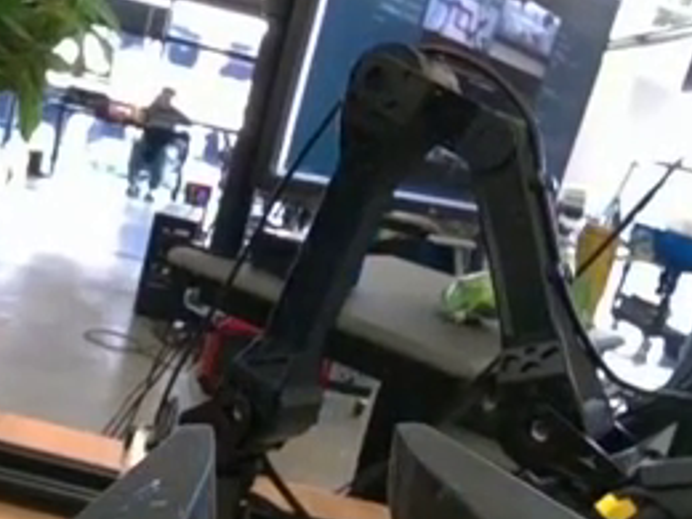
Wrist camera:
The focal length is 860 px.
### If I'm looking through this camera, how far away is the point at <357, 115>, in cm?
61.9 centimeters

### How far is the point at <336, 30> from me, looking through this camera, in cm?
110.3 centimeters

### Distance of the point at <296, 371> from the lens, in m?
0.672 meters

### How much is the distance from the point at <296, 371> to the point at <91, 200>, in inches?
224.1 inches

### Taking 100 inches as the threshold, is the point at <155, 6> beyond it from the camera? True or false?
true

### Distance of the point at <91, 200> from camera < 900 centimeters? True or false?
true

